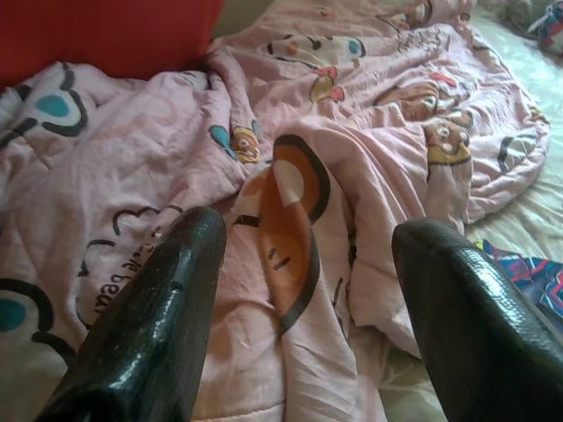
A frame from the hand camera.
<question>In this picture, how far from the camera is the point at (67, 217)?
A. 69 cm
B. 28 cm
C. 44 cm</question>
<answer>B. 28 cm</answer>
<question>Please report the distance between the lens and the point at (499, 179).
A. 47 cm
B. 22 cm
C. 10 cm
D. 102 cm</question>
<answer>A. 47 cm</answer>
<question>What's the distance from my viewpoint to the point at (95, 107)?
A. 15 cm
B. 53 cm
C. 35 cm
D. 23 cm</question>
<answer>C. 35 cm</answer>
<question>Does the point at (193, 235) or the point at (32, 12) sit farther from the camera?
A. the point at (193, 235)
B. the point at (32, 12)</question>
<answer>B. the point at (32, 12)</answer>
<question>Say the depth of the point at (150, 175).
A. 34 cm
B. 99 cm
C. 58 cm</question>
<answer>A. 34 cm</answer>
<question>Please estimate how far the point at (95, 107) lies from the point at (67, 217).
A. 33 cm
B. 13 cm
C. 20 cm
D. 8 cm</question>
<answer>B. 13 cm</answer>
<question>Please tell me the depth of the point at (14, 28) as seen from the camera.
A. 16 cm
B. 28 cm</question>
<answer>B. 28 cm</answer>
